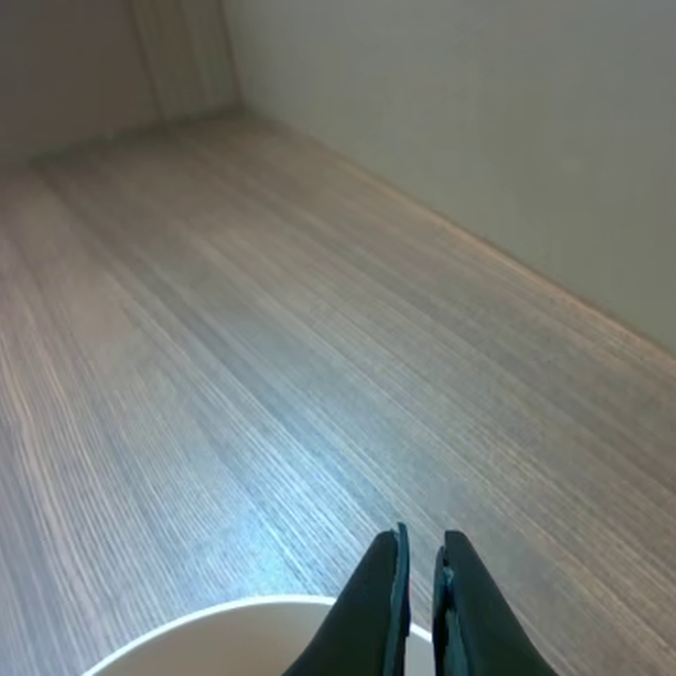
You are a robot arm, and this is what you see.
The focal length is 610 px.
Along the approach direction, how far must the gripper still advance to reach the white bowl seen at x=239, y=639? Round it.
3 in.
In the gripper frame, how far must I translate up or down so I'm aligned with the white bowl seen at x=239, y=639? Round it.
Down by 4 in.
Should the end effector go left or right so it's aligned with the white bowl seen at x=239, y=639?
Left.
